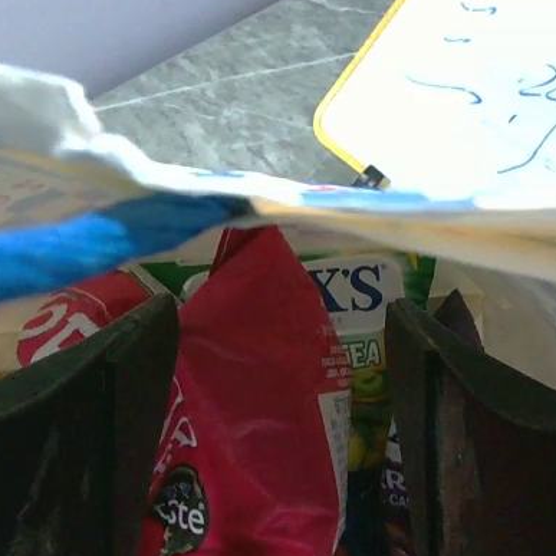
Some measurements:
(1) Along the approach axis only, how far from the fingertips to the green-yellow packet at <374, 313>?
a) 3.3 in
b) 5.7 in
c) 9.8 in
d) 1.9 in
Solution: d
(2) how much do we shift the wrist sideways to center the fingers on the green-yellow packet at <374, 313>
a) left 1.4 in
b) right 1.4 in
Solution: b
